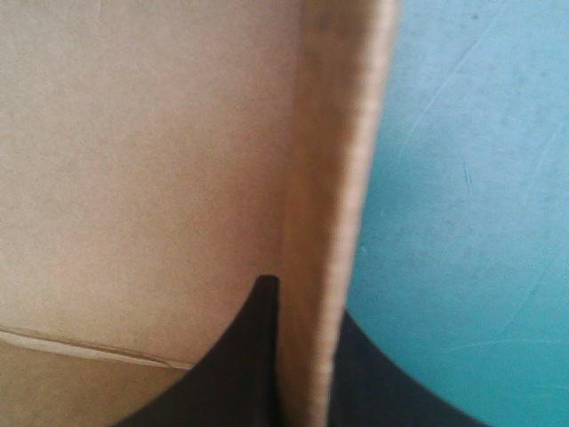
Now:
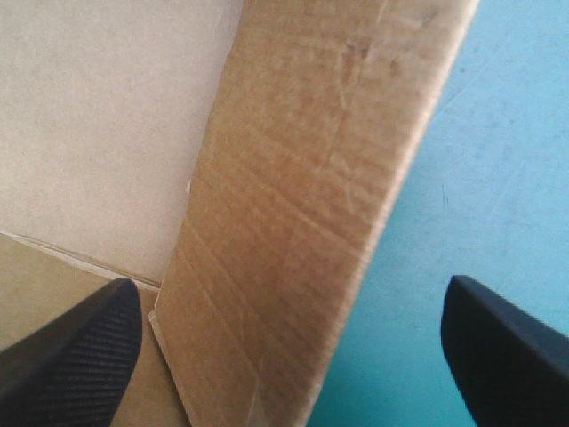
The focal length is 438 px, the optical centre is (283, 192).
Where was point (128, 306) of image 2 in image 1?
on the gripper
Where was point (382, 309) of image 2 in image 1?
[405, 314]
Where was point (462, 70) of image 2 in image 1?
[475, 16]
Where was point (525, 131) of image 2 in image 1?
[562, 83]
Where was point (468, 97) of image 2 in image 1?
[486, 50]
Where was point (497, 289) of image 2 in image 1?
[541, 279]
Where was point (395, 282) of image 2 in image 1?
[417, 283]
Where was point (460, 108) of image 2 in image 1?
[477, 66]
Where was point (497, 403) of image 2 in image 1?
on the gripper
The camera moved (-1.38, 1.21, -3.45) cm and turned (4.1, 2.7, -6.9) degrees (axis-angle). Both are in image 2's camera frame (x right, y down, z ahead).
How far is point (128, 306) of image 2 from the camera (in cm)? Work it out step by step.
Match in image 1: it moves with the camera, so can't triangulate
Depth ≈ 11.3 cm
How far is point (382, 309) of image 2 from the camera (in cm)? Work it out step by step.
Match in image 1: (405, 314)
Lens distortion: small
Corrected for the turn = (405, 314) rotated by (-4.1, -2.7, 6.9) degrees = (368, 360)
Shift in y = 360 − 309 = 51 px
Pixels from centre = 360 − 192 = 168 px
Depth = (focal length × move down − pixels from centre × move ahead) / shift = (438 × 1.21 − 168 × (-3.45)) / 51 = (529.98 − (-579.6)) / 51 = 1109.58 / 51 = 21.8 cm
